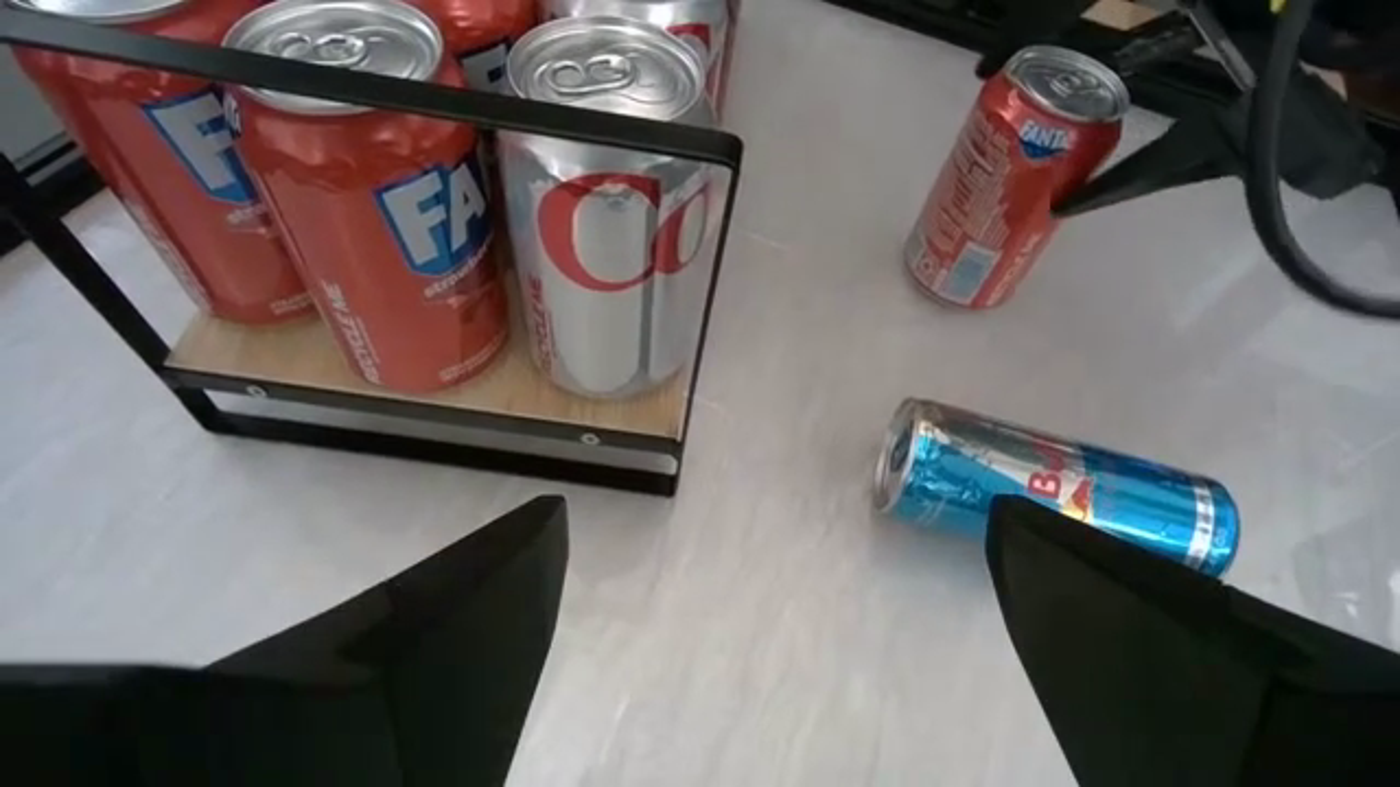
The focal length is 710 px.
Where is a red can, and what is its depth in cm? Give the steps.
Location: (1011, 149)
Edge pixels: (952, 147), (1060, 201)
Size in pixels = sqrt((1060 - 952)**2 + (201 - 147)**2) = 121 px
Actual size ~ 5.4 cm
Distance = focal length * actual size / size in pixels = 710 * 5.4 / 121 = 31.7 cm
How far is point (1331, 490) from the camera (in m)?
0.355
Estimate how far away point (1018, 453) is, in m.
0.280
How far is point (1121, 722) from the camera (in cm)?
7.6
